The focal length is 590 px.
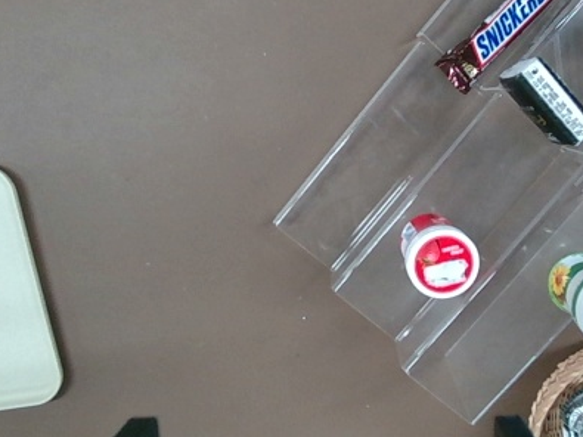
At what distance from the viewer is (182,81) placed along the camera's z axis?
60.2 cm

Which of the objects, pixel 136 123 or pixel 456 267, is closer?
pixel 456 267

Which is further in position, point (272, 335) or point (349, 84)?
point (272, 335)

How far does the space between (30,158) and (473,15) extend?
464mm

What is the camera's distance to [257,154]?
608 millimetres

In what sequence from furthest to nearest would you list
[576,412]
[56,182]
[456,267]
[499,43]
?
[56,182]
[576,412]
[499,43]
[456,267]

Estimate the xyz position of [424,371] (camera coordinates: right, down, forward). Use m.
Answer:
(0.135, 0.156, 0.583)

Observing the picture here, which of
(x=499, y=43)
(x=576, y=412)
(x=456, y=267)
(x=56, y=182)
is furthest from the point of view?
(x=56, y=182)

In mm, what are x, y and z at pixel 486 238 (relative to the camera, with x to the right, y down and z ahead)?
(202, 21, 589)

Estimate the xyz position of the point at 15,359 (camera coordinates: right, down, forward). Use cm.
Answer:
(-29.0, 15.0, 67.0)

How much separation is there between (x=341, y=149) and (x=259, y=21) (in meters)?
0.148

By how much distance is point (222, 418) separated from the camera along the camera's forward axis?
66.2 cm

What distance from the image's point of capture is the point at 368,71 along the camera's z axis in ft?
1.905

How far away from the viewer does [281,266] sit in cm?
62.6

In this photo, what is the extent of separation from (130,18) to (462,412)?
19.25 inches

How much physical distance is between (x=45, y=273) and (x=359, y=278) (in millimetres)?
328

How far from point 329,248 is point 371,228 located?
4.9 centimetres

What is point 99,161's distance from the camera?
0.626m

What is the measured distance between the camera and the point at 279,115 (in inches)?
23.56

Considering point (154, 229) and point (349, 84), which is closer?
point (349, 84)

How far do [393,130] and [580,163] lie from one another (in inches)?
7.18

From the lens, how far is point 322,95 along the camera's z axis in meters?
0.590

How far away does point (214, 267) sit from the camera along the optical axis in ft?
2.077
